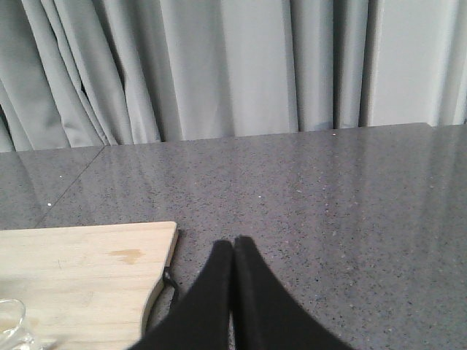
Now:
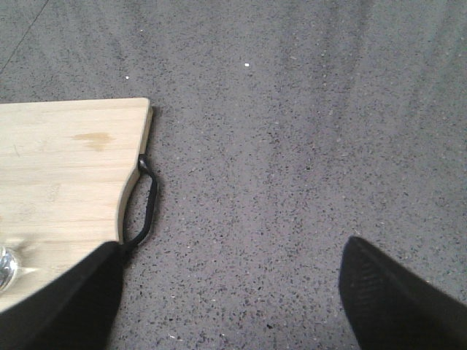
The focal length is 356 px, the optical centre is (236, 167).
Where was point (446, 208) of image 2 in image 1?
[449, 315]
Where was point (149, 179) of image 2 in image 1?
[172, 289]
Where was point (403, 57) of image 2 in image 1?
[393, 190]
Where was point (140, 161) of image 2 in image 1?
[165, 273]
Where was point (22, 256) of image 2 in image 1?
out of view
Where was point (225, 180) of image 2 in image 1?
hidden
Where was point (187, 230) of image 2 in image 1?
hidden
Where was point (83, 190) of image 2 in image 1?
[113, 297]
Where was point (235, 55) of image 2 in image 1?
[249, 189]
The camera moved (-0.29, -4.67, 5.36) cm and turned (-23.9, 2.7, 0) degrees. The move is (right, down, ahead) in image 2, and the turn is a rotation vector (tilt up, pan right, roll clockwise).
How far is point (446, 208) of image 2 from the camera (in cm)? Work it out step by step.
Match in image 1: (449, 315)
Lens distortion: small
With the camera's turn undone = (449, 315) rotated by (23.9, -2.7, 0) degrees = (412, 157)
Parallax in y = 157 - 208 = -51 px
Pixels from centre = 157 - 167 = -10 px
Depth = (focal length × move down - pixels from centre × move ahead) / parallax = (356 × (-4.67) - (-10) × 5.36) / (-51) = (-1662.52 - (-53.6)) / (-51) = -1608.92 / (-51) = 31.5 cm
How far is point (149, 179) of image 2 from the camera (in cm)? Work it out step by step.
Match in image 1: (172, 289)
Lens distortion: small
With the camera's turn undone = (172, 289) rotated by (23.9, -2.7, 0) degrees = (158, 136)
Parallax in y = 136 - 179 = -43 px
Pixels from centre = 136 - 167 = -31 px
Depth = (focal length × move down - pixels from centre × move ahead) / parallax = (356 × (-4.67) - (-31) × 5.36) / (-43) = (-1662.52 - (-166.16)) / (-43) = -1496.36 / (-43) = 34.8 cm
